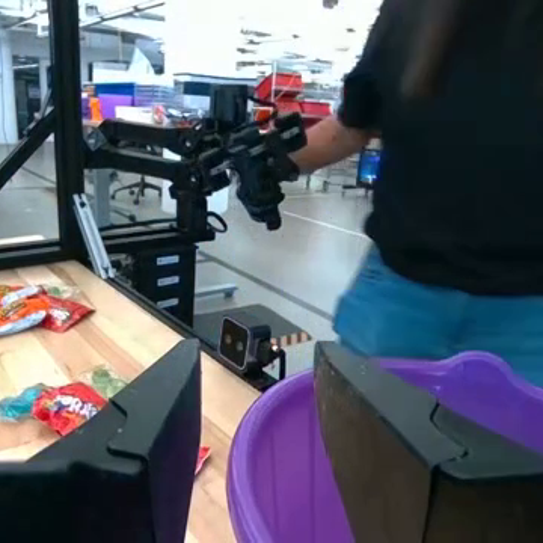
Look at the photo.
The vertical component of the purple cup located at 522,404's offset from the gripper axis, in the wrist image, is 7cm down.
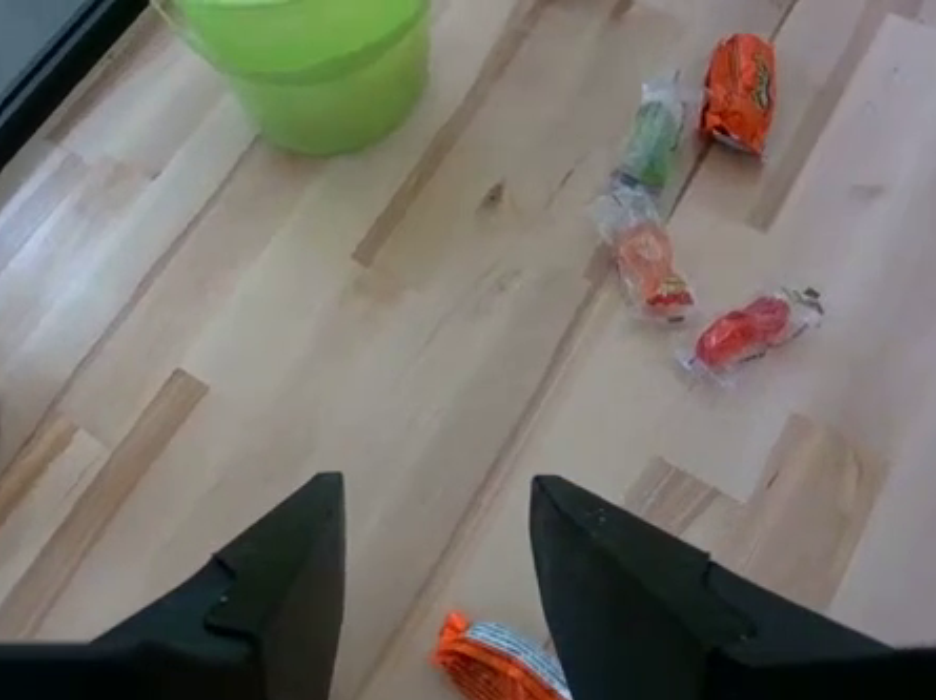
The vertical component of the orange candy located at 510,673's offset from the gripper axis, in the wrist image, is 14cm down.
